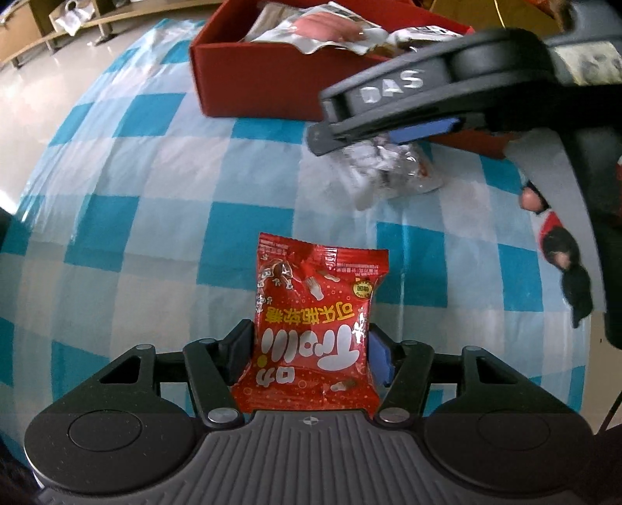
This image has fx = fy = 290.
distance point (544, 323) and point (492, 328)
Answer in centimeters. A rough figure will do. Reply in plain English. Straight line: 7 centimeters.
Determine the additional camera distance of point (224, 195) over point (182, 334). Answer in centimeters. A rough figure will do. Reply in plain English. 3 centimeters farther.
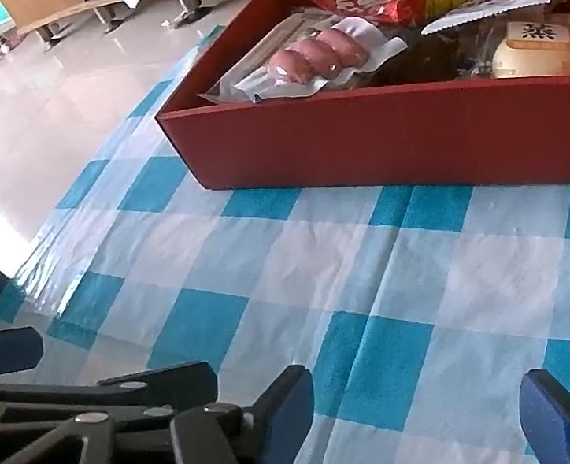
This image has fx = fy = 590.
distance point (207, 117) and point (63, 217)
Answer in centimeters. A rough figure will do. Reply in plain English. Straight line: 21 centimeters.
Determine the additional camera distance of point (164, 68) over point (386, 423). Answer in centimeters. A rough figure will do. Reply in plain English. 102 centimeters farther.
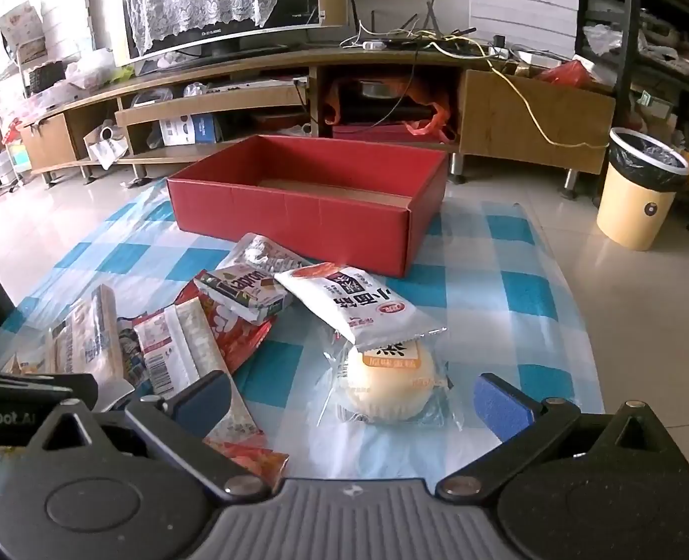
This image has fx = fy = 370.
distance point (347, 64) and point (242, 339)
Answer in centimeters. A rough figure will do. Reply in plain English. Straight line: 95 centimeters.
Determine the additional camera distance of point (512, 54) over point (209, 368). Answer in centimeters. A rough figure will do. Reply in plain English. 64 centimeters farther.
